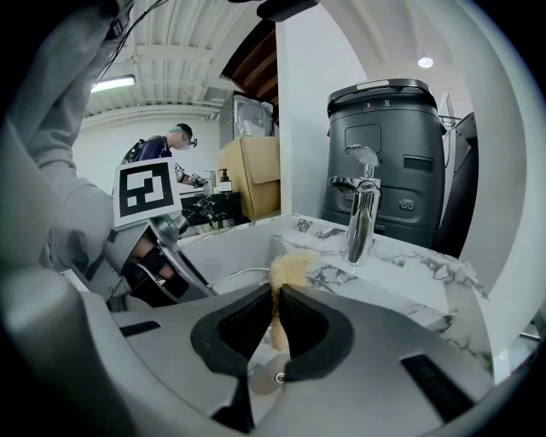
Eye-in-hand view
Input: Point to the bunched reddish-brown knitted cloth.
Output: Not in view
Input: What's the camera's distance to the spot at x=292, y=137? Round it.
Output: Around 63cm
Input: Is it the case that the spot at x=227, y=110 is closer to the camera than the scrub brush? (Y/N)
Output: N
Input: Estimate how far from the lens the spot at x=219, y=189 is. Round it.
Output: Around 71cm
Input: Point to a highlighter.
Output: No highlighter in this image
